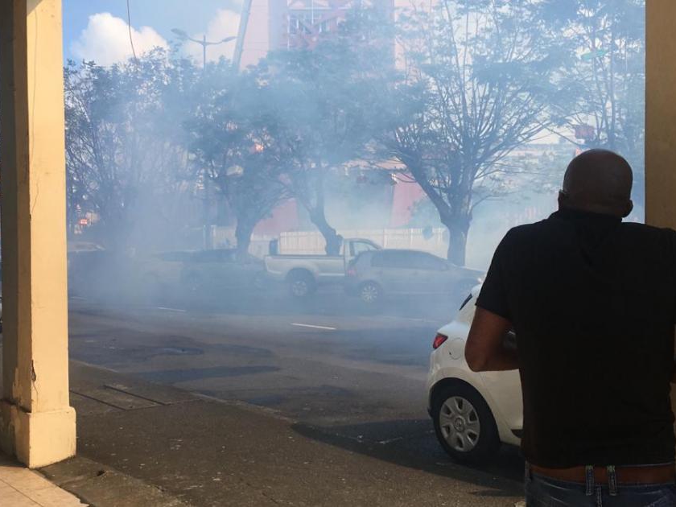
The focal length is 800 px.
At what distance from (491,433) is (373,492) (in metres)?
1.06

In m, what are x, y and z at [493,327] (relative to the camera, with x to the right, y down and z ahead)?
(0.41, 0.20, 2.15)

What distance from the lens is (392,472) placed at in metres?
5.63

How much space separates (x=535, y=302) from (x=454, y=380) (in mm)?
4070

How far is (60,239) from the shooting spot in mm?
5614

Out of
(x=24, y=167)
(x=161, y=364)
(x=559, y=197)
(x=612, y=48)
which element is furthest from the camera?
(x=612, y=48)

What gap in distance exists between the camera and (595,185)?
6.79 ft

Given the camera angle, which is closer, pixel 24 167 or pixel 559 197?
pixel 559 197

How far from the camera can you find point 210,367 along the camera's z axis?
10.4 meters

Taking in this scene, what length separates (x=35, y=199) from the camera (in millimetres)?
5498

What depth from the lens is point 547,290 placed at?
2.01 m

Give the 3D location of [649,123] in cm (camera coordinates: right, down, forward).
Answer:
(84, -35, 220)

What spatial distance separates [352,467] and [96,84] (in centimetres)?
2324

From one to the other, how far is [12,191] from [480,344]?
4517 mm

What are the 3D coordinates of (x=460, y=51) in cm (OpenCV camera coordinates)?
(259, -428, 1707)

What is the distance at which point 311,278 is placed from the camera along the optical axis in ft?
72.5

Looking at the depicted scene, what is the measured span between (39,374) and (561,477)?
4.35 meters

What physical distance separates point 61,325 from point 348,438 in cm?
251

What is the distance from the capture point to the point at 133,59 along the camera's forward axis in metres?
24.9

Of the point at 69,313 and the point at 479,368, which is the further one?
the point at 69,313

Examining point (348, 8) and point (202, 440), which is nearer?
point (202, 440)

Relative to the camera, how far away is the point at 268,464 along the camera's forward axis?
5.79 metres

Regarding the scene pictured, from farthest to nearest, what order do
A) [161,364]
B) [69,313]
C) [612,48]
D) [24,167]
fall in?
1. [69,313]
2. [612,48]
3. [161,364]
4. [24,167]
